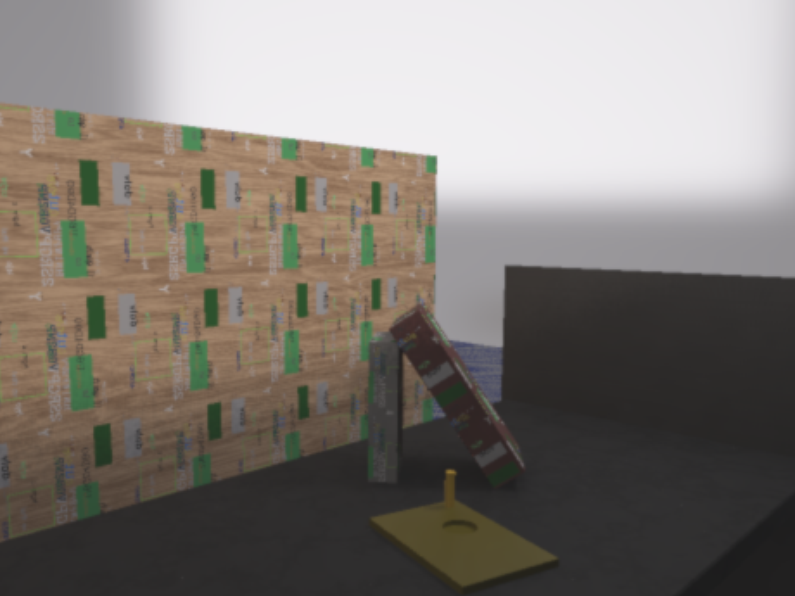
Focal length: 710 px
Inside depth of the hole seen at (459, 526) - 0.006 m
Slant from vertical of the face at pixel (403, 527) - 90 degrees
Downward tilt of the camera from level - 5 degrees
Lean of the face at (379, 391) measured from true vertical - 0 degrees
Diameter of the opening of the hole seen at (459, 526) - 0.036 m
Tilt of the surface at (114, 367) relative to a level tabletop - 90 degrees
